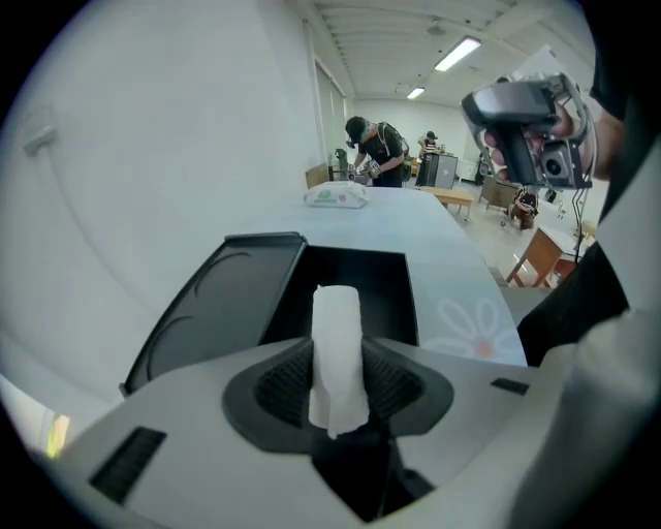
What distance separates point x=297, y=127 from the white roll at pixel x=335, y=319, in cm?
148.1 cm
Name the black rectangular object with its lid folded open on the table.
An open black box
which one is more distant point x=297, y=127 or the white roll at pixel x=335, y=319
Point x=297, y=127
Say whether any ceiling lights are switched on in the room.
Yes, they are on.
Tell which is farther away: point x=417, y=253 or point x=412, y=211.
Point x=412, y=211
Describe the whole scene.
A gripper holds a white, cylindrical item in front of an open black box on a pale table beside a white wall. A person on the right holds a grey and black device with a camera attached. Other people are working farther back in a bright room with wooden furniture.
